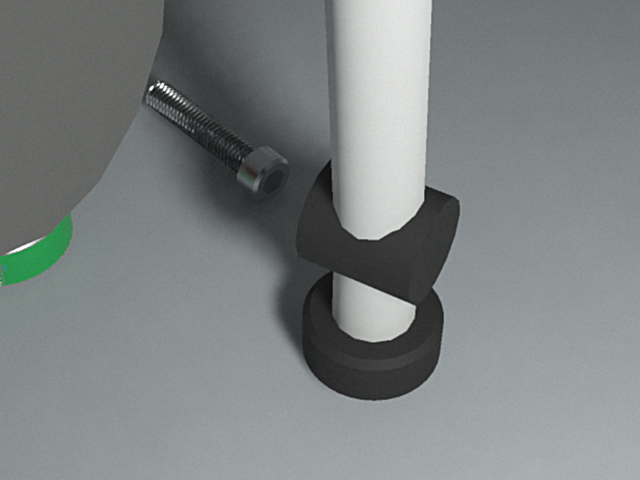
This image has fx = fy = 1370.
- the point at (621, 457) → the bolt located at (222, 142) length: 30.9 centimeters.
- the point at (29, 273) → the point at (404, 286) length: 24.4 centimeters.
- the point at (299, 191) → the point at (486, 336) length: 15.7 centimeters.
